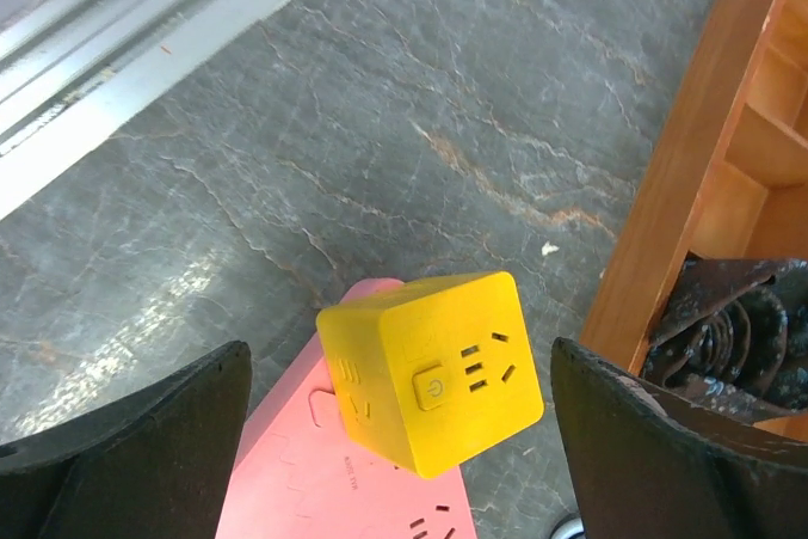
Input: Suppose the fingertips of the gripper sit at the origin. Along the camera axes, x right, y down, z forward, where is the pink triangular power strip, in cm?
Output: -2.9, 7.5, 6.6
